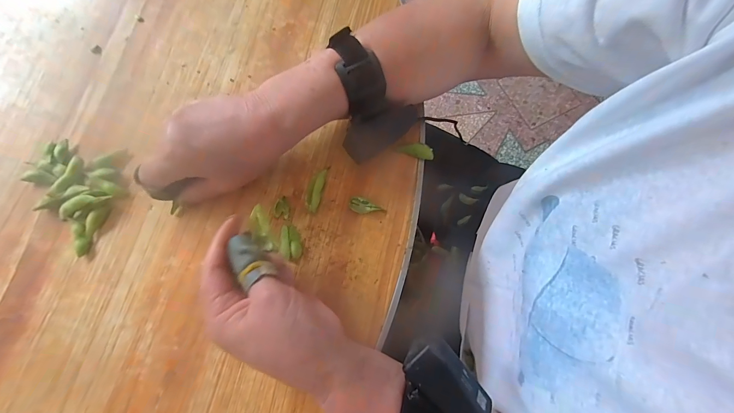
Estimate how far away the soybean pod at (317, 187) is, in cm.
31.8
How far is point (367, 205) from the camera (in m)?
0.31
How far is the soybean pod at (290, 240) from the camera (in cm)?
30.5
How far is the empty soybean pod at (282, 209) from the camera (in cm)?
31.4
